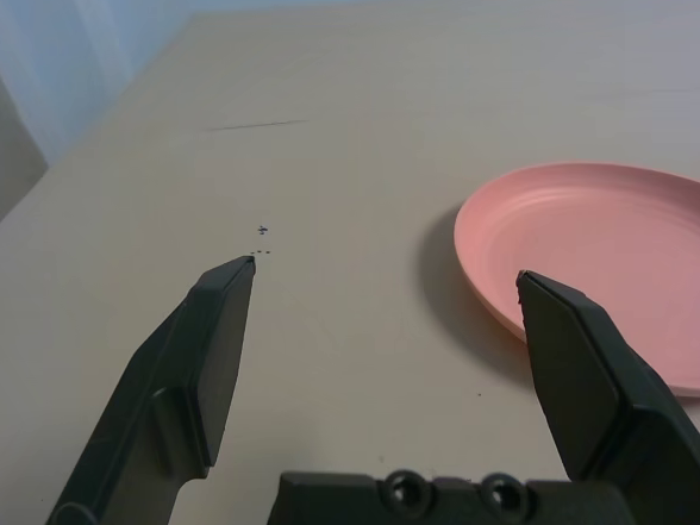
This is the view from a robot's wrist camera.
How far is the spot at pixel (367, 125) away from the spot at pixel (402, 220)? Measure in cm. Answer: 15.2 cm
How far is the spot at pixel (82, 505) away from the spot at pixel (94, 275)? Measure in cm. Answer: 28.2 cm
How far is the spot at pixel (323, 427) away from the spot at pixel (494, 224)? Measure in cm. Answer: 16.2 cm
Is the spot at pixel (82, 505) set back farther from the camera than the spot at pixel (323, 427)? (yes/no) Answer: no
The spot at pixel (367, 125) vs the spot at pixel (94, 275), which is nearer the lens? Answer: the spot at pixel (94, 275)
